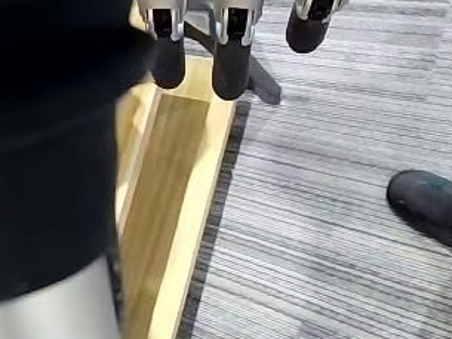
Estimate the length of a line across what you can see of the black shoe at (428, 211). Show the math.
True size ≈ 6.7 cm
Edge pixels: (418, 230), (445, 179)
Size in the image = √((445 - 418)² + (230 - 179)²) = 58 px
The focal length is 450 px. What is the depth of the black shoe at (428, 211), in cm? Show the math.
Depth = focal length · true size / size in the image = 450 · 6.7 / 58 = 52.0 cm
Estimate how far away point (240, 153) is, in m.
0.64
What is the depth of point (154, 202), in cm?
54.8
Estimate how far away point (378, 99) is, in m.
0.57
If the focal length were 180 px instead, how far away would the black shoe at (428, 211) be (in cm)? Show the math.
Depth = focal length · true size / size in the image = 180 · 6.7 / 58 = 20.8 cm
